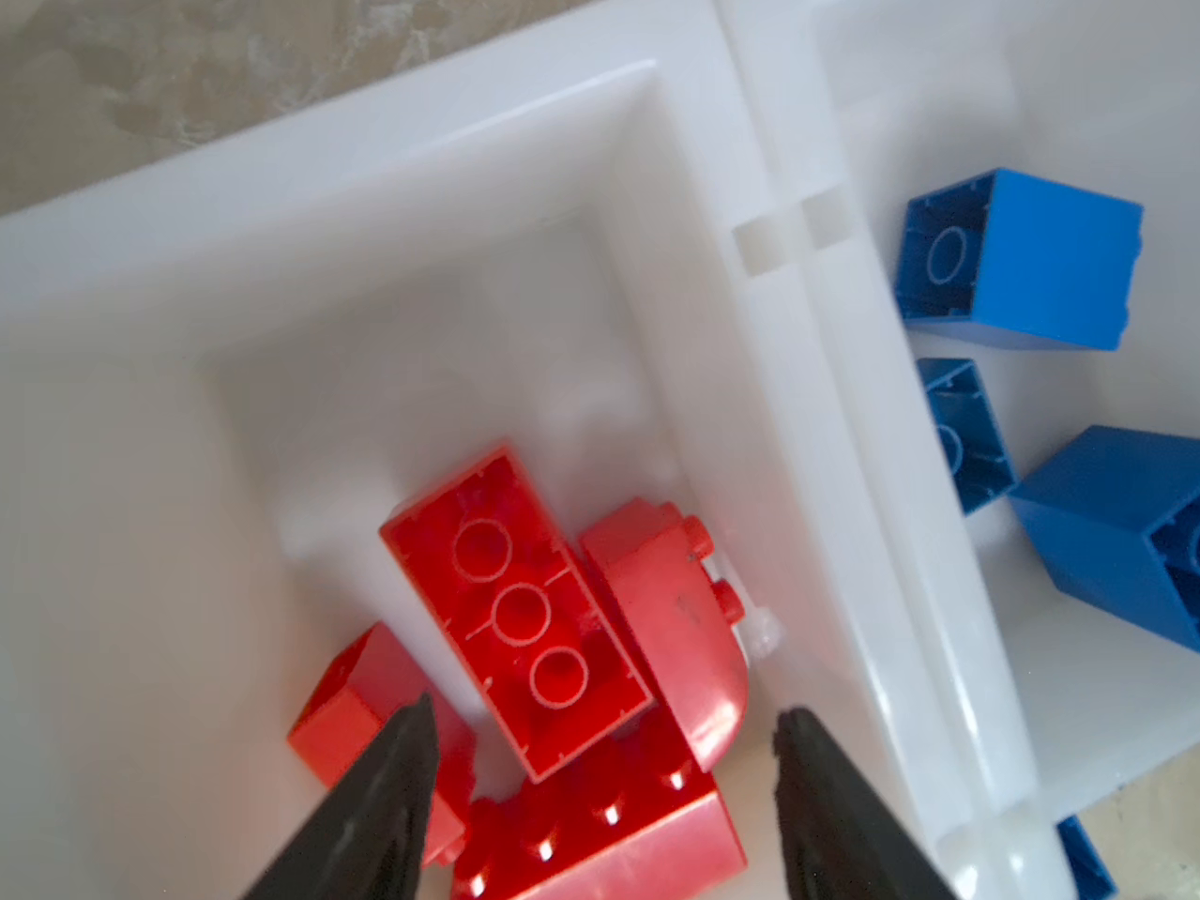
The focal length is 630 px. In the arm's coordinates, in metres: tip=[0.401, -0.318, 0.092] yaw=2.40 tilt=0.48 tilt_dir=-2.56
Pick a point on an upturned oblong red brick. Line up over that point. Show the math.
Upturned oblong red brick: pixel (518, 612)
Where the gripper would land: (592, 636)
Gap right in the image ≈ -0.017 m
Gap up in the image ≈ 0.005 m
Image right, in the arm's axes = (cos(yaw), sin(yaw)) = (cos(2.40), sin(2.40)) = (-0.737, 0.675)
Image up, in the arm's axes = (-sin(yaw), cos(yaw)) = (-0.675, -0.737)
Move = gap right * image right + gap up * image up = -0.017 * (-0.737, 0.675) + 0.005 * (-0.675, -0.737) = (0.009, -0.015) m
Target = tip + move = (0.401, -0.318) + (0.009, -0.015) = (0.410, -0.333) m
Length of the move = sqrt(0.009^2 + (-0.015)^2) = 0.017 m
Lined up to begin with (within 0.02 m)? 0.017 < 0.02, so yes
